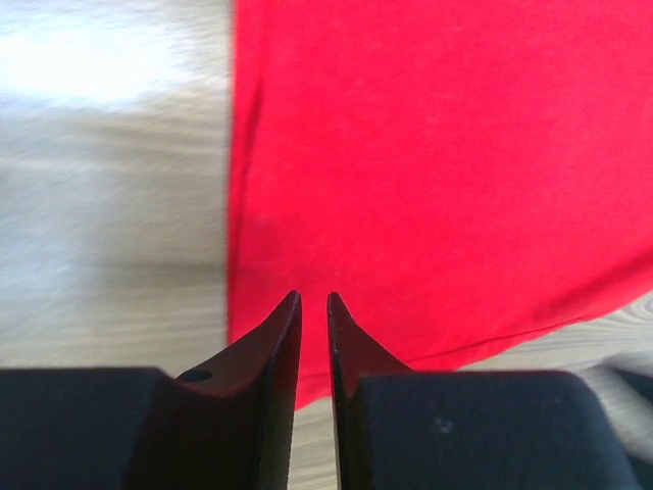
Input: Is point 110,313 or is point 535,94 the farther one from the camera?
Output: point 535,94
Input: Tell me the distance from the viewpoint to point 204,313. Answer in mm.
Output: 176
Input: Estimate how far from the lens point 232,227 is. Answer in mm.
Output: 169
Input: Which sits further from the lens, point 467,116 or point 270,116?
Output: point 467,116
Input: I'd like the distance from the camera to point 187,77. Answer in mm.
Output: 147
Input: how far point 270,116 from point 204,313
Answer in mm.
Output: 89
